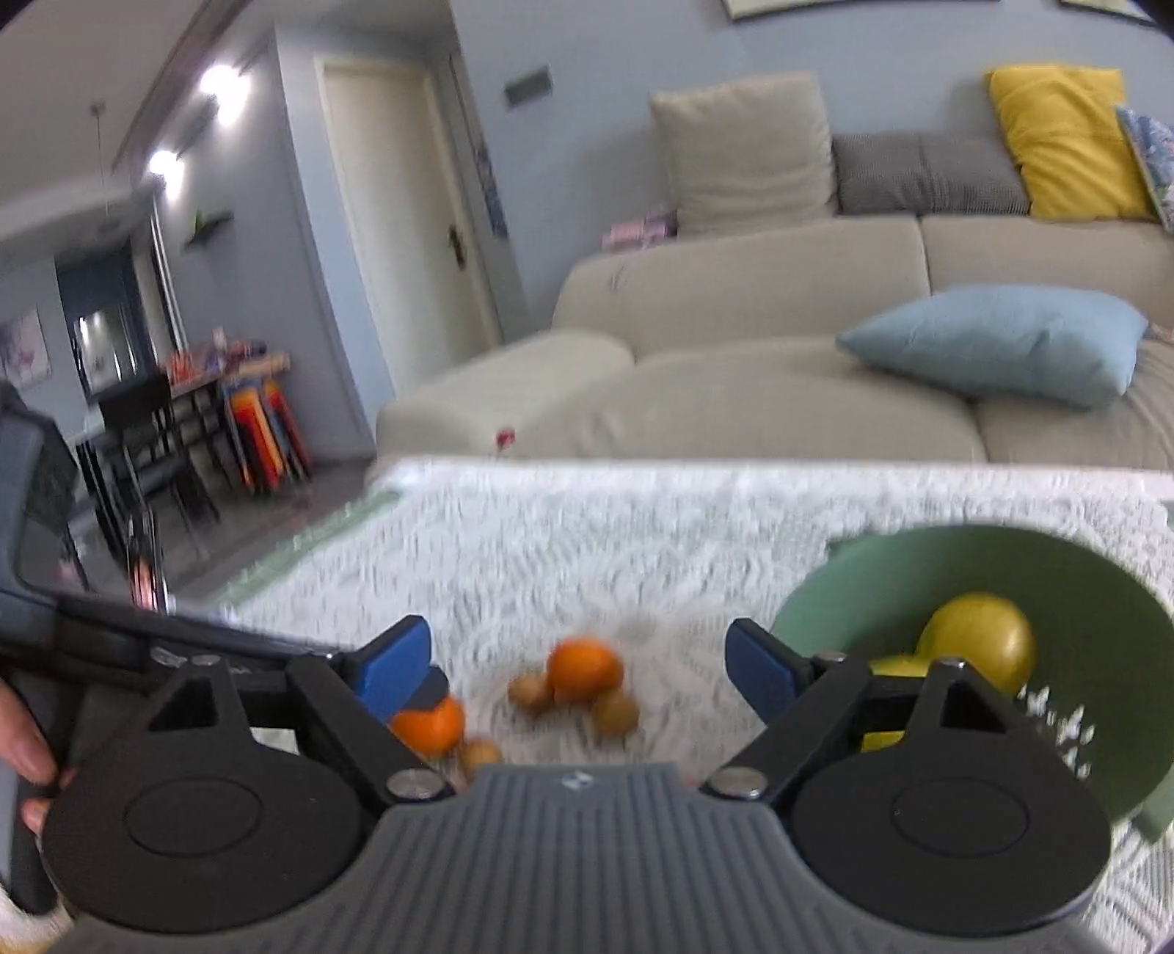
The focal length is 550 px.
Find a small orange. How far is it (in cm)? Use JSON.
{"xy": [585, 667], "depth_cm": 29.6}
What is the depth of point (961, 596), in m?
0.238
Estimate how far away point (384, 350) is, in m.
2.502
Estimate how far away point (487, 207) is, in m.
2.764
